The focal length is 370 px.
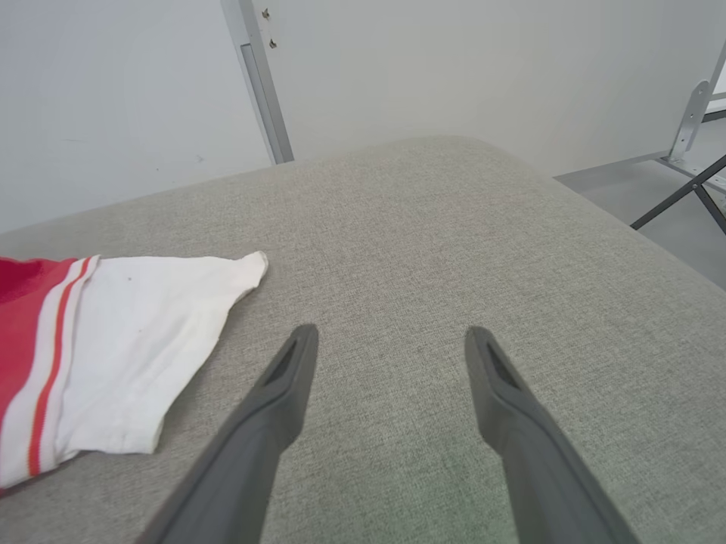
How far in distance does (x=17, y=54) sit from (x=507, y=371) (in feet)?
2.100

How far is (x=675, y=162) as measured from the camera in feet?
2.867

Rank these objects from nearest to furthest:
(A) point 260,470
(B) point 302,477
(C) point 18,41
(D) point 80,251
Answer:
(A) point 260,470
(B) point 302,477
(D) point 80,251
(C) point 18,41

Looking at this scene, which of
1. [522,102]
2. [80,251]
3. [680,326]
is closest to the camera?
[680,326]

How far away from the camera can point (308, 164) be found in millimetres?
378

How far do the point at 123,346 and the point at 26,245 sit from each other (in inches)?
7.92

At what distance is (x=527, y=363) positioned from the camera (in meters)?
0.172

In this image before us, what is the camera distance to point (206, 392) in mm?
177

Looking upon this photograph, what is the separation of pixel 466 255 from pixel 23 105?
1.946 ft

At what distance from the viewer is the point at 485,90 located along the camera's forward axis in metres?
0.650

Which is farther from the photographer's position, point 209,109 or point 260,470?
point 209,109

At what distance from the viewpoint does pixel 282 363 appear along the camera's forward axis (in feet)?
0.304

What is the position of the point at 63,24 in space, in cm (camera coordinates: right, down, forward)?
(-35.5, -29.3, 43.6)

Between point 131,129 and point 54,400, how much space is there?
1.572ft

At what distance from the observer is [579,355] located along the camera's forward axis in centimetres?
17.3

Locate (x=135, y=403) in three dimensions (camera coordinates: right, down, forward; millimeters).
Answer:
(-100, 58, 167)

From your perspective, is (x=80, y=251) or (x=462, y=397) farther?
(x=80, y=251)

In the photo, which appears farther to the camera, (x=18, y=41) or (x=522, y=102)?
(x=522, y=102)

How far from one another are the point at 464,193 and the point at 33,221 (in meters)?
0.636

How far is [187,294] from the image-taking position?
0.219 metres

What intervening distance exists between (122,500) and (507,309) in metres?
0.194

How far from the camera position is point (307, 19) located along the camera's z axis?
1.706 ft

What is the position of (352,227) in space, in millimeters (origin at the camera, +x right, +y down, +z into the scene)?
(-8, -33, 271)
